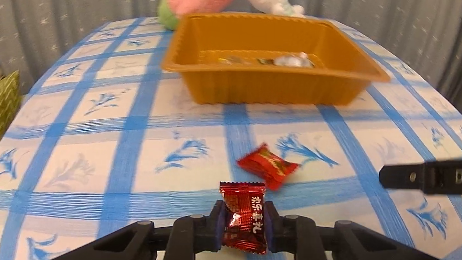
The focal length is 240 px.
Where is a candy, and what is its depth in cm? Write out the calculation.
Location: (244, 218)
Edge pixels: (242, 182), (243, 251)
Size in the image = √((243 - 242)² + (251 - 182)²) = 69 px
Actual size ≈ 4.7 cm
Distance from the camera = focal length · actual size / size in the image = 240 · 4.7 / 69 = 16.3 cm
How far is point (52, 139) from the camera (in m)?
0.222
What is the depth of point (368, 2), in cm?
71.0
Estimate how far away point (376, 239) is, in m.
0.076
